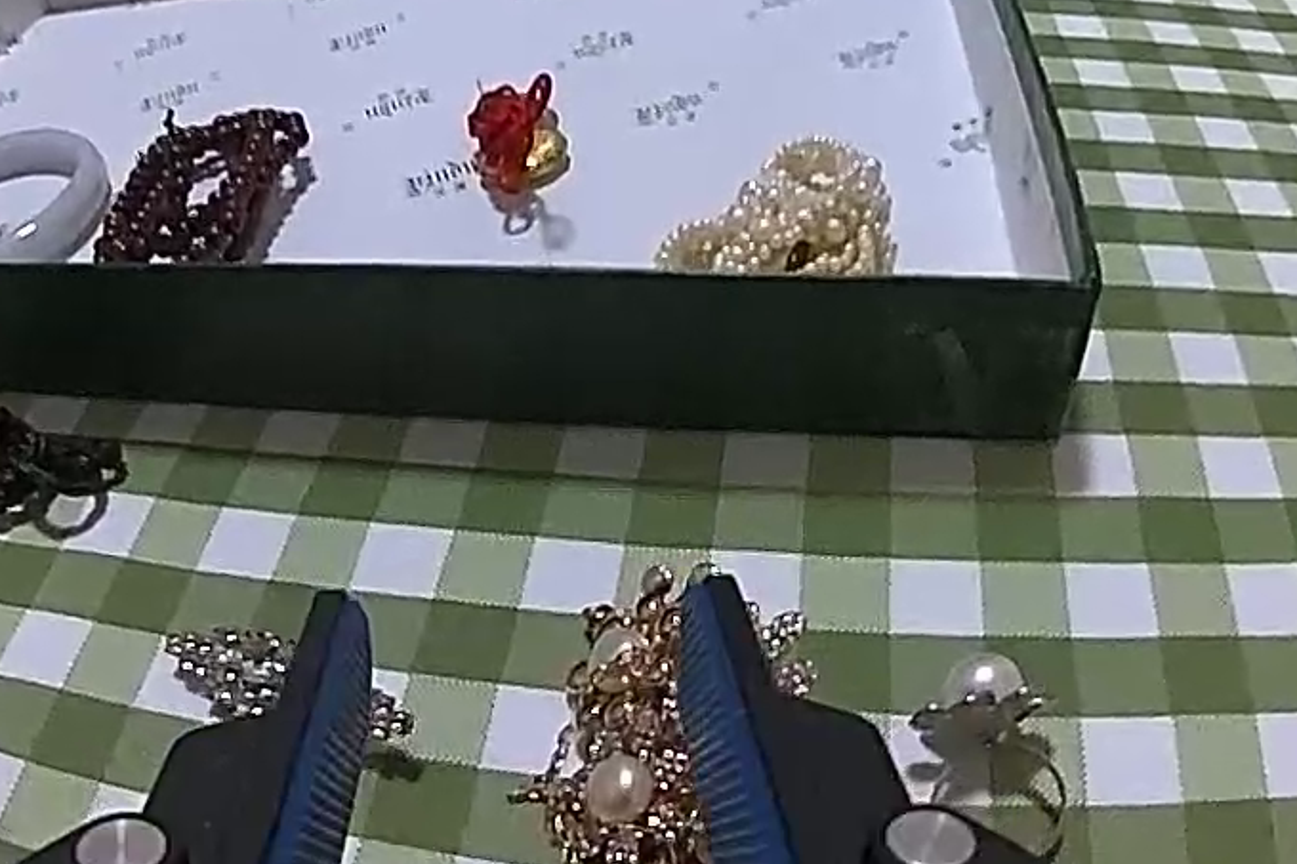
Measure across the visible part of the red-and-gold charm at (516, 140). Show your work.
True size ≈ 2.9 cm
Edges: (502, 84), (532, 200)
Size in the image = √((532 - 502)² + (200 - 84)²) = 120 px
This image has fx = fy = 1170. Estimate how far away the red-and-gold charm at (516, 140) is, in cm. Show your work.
Depth = focal length × true size / size in the image = 1170 × 2.9 / 120 = 28.3 cm
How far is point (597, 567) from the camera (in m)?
0.18
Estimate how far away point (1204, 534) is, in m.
0.17
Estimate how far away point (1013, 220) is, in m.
0.23
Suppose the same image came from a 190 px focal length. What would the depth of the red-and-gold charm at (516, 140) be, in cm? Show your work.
Depth = focal length × true size / size in the image = 190 × 2.9 / 120 = 4.6 cm
